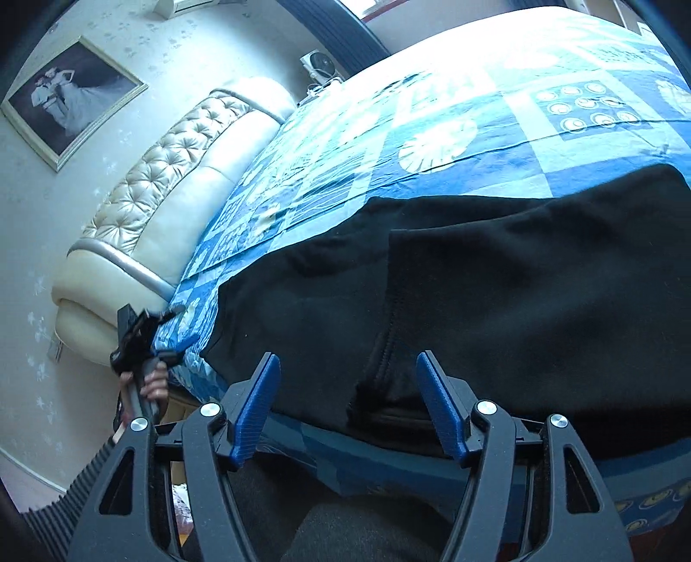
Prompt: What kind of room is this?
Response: A bedroom

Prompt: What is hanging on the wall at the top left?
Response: A framed picture

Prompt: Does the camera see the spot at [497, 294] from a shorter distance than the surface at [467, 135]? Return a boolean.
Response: True

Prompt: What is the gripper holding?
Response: Nothing

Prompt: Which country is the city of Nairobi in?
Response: Nairobi is in Kenya.

